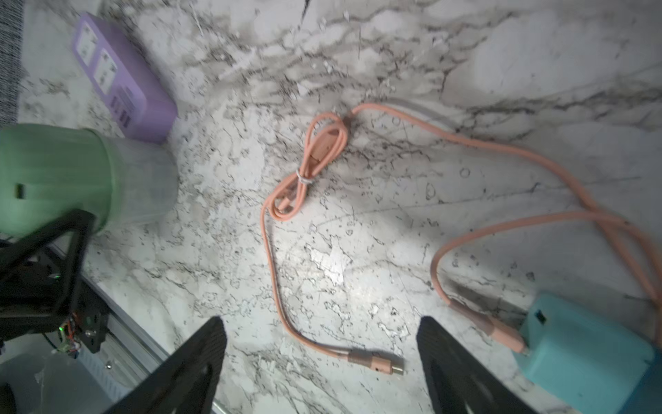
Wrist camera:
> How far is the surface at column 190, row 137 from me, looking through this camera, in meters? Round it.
0.24 m
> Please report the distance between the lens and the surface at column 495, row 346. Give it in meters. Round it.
0.14 m
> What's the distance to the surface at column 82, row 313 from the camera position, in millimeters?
333 mm
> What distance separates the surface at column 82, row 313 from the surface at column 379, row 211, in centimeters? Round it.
45 cm
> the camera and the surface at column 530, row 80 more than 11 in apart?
no
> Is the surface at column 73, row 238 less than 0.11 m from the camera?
no
